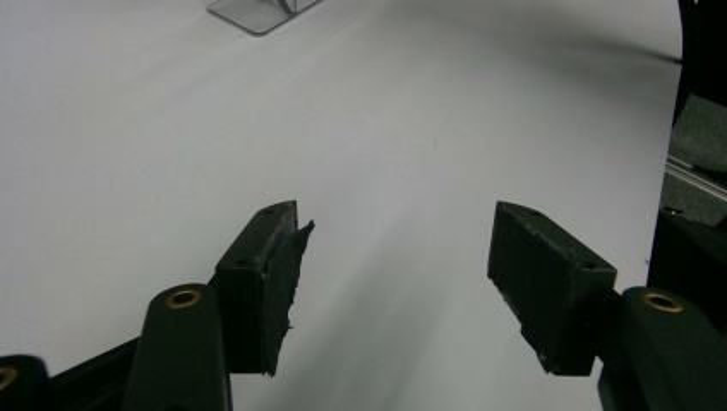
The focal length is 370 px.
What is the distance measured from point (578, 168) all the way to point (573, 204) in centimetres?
3.3

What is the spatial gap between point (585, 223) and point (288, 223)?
0.645 ft

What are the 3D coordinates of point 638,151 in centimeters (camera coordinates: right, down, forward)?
(19.5, -3.8, 26.1)

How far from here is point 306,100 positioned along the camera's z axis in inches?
9.78

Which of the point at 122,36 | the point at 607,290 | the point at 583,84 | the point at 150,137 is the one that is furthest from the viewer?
the point at 583,84

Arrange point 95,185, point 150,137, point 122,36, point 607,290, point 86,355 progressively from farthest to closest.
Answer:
point 122,36 > point 150,137 > point 95,185 > point 86,355 > point 607,290

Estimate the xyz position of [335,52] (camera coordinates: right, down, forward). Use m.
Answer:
(-0.022, -0.116, 0.281)

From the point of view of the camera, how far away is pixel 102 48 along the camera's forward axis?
252 mm

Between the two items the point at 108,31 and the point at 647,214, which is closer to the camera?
the point at 647,214

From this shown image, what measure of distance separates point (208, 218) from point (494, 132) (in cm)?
18.9

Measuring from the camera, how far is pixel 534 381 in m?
0.166

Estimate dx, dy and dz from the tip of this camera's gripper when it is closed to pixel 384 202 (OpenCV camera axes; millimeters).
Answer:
(2, -9, 97)

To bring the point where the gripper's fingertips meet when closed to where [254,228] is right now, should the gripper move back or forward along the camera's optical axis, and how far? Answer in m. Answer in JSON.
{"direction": "back", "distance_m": 0.029}

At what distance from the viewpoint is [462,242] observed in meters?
0.202

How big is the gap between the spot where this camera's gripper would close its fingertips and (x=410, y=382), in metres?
0.083

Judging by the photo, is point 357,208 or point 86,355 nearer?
point 86,355

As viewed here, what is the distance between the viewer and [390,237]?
0.650 ft

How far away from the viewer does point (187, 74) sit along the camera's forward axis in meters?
0.248

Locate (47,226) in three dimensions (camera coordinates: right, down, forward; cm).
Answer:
(-15.3, 1.0, 17.8)

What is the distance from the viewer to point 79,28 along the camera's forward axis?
262 mm

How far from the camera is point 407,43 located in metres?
0.299

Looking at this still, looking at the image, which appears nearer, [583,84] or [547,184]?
[547,184]

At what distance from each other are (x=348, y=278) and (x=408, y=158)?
0.290ft

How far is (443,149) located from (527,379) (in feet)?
0.449

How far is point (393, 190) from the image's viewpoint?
21.5 cm

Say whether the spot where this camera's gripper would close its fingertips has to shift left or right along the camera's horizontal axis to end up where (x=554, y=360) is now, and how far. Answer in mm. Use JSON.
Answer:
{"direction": "right", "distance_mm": 28}

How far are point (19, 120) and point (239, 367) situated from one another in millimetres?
235
